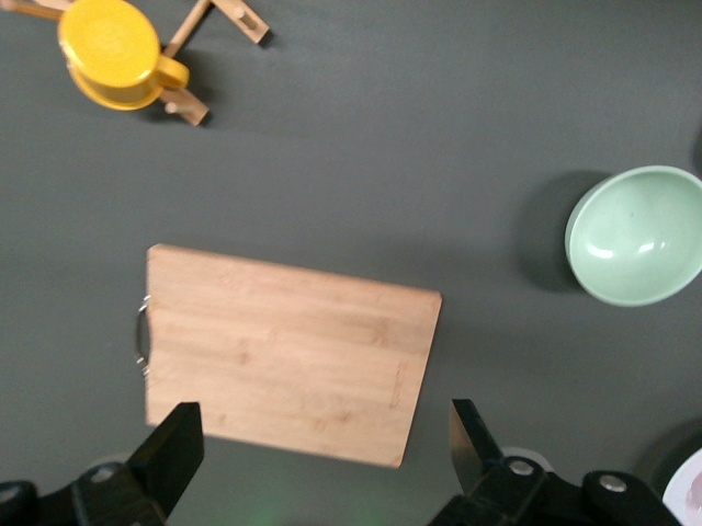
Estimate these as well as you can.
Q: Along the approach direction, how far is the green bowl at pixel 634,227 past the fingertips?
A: 28.5 centimetres
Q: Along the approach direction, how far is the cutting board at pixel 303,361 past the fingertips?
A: 33.1 centimetres
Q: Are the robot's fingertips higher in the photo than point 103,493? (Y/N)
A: Y
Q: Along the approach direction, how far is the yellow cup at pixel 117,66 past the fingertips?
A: 18.4 centimetres
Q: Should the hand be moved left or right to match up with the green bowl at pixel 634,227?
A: Right
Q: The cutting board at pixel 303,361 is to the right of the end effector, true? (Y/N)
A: N
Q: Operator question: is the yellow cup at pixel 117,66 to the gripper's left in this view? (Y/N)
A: Y
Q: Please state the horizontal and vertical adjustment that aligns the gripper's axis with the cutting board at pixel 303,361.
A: 5.0 centimetres left, then 7.7 centimetres down
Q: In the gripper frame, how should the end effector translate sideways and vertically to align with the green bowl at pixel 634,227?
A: 30.2 centimetres right, then 8.0 centimetres up
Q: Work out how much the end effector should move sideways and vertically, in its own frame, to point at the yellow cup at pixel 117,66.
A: 17.5 centimetres left, then 20.5 centimetres up
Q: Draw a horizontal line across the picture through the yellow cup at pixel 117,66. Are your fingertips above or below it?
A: Below
